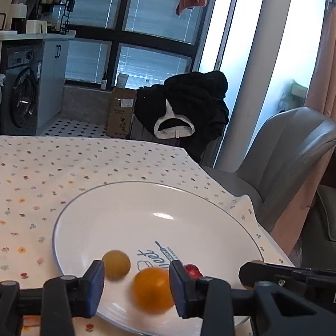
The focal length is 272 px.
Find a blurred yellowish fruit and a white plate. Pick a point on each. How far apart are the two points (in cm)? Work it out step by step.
Blurred yellowish fruit: pixel (116, 264), depth ≈ 23.3 cm
White plate: pixel (159, 214), depth ≈ 32.1 cm
Offset in the image plane ≈ 6.0 cm
Depth offset = 32.1 - 23.3 = 8.8 cm
Total distance = √(offset in the image plane² + depth offset²) = √(6.0² + 8.8²) = 10.7 cm
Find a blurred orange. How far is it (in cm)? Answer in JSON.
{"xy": [153, 290], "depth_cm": 20.5}
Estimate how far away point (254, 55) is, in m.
1.033
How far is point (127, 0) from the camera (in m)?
2.105
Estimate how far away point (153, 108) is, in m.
1.145
